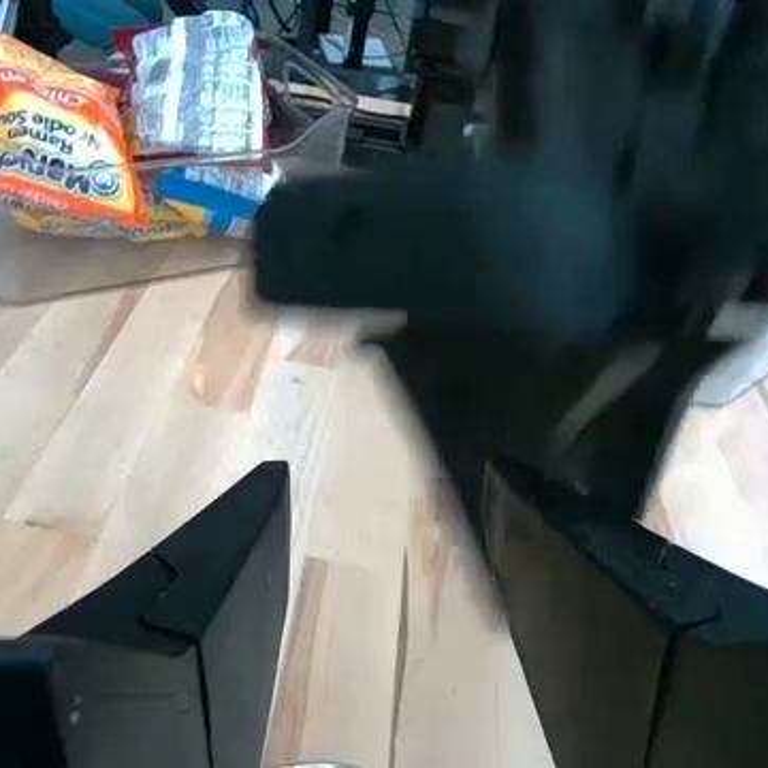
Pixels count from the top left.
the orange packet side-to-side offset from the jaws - 19 cm left
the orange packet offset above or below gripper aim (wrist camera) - 6 cm up
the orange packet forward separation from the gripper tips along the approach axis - 31 cm
